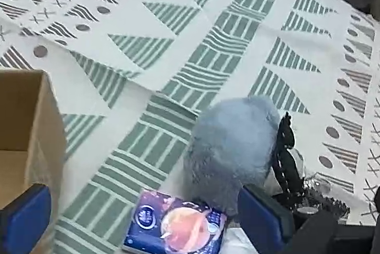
Prompt: For my lab report, what is the width of the fluffy blue-grey plush at (228, 152)? No need to be exact.
Response: About 0.06 metres.

Prompt: wondering how long the fluffy blue-grey plush at (228, 152) is
No need to be exact.
Response: About 0.09 metres.

Prompt: Estimate the camera's range to the fluffy blue-grey plush at (228, 152). No need to be exact.
Response: About 0.28 metres.

Prompt: The blue tissue packet at (176, 231) and the patterned bedspread at (201, 0): which of them is farther from the lens?
Response: The patterned bedspread.

